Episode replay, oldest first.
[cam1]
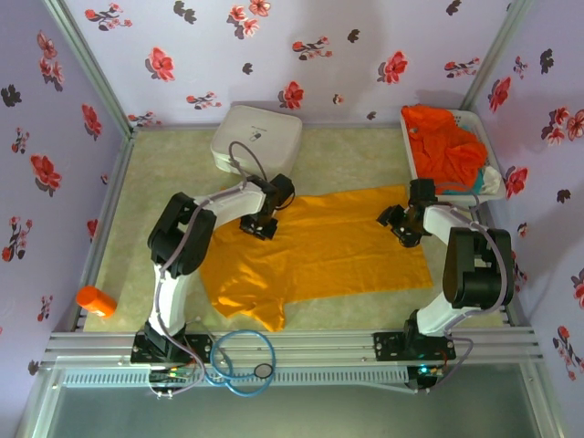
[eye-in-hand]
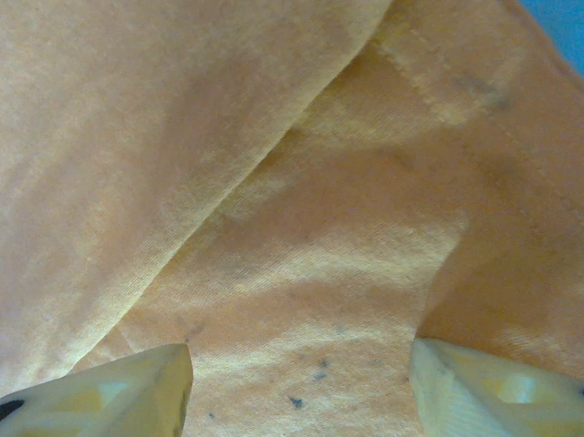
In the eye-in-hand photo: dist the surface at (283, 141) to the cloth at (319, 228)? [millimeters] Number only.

24

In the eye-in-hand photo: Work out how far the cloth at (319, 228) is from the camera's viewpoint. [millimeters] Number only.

94

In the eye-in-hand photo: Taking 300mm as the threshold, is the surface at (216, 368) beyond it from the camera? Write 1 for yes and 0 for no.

0

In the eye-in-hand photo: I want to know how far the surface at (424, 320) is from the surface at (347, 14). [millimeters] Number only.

76

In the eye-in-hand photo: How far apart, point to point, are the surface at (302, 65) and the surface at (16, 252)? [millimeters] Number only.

146

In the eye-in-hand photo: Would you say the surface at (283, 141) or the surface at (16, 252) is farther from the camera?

surface at (16, 252)

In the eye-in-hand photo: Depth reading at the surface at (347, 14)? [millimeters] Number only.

77

